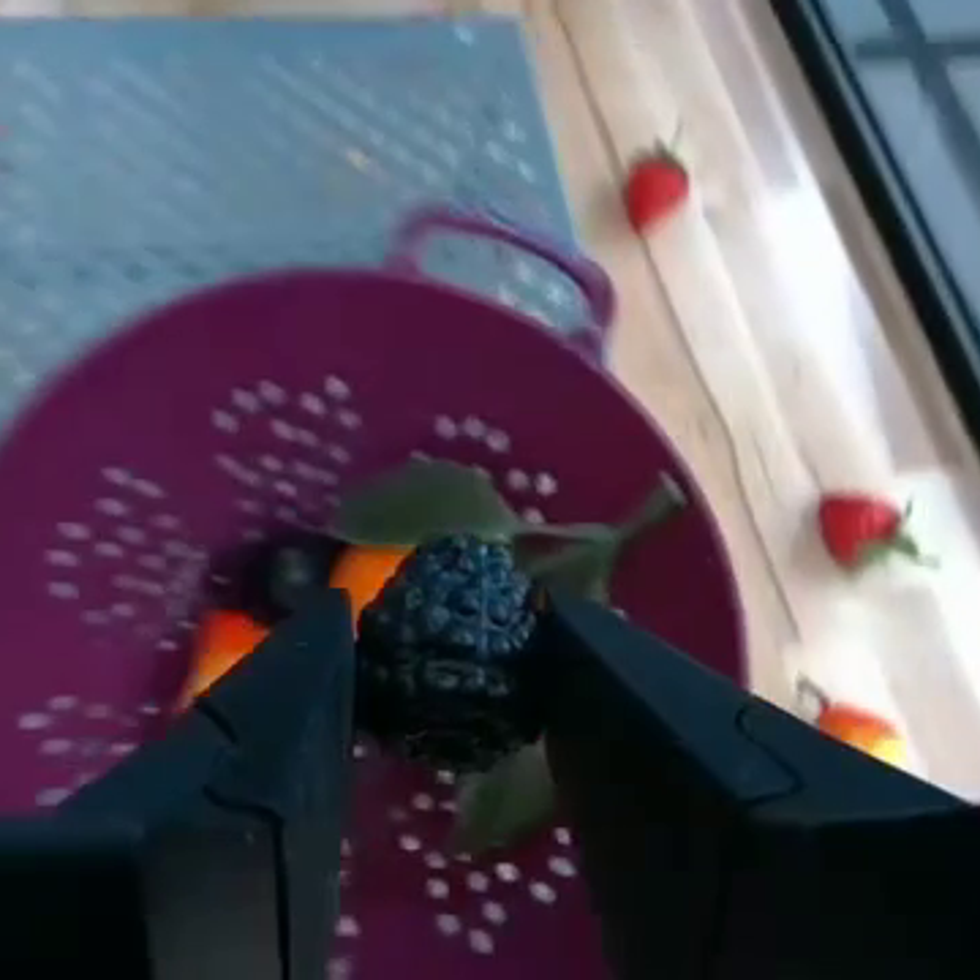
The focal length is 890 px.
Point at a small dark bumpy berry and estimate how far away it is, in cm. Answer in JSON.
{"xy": [447, 624], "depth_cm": 9.8}
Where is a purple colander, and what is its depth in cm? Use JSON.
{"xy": [303, 377], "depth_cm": 20.5}
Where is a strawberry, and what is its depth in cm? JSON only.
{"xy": [660, 181], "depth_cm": 44.7}
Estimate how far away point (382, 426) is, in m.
0.211
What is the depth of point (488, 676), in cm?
9.6
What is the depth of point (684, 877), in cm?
6.7
